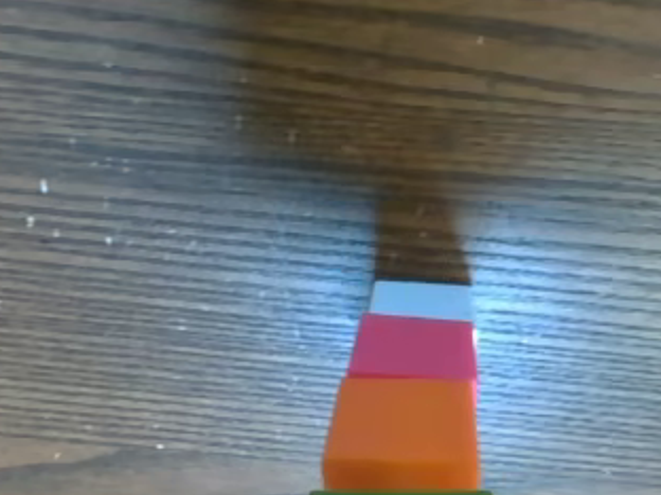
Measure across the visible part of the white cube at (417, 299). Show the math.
Real size ≈ 2.5 cm
Opposite edges: (372, 297), (471, 303)
Size in pixels = √((471 − 372)² + (303 − 297)²) = 99 px
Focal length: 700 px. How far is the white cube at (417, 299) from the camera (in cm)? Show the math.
Distance from the camera = focal length × real size ÷ size in pixels = 700 × 2.5 ÷ 99 = 17.7 cm
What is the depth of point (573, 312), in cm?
18.3
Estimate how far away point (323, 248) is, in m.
0.179
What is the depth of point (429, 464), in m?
0.110
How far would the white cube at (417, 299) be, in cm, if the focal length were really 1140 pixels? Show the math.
Distance from the camera = focal length × real size ÷ size in pixels = 1140 × 2.5 ÷ 99 = 28.8 cm
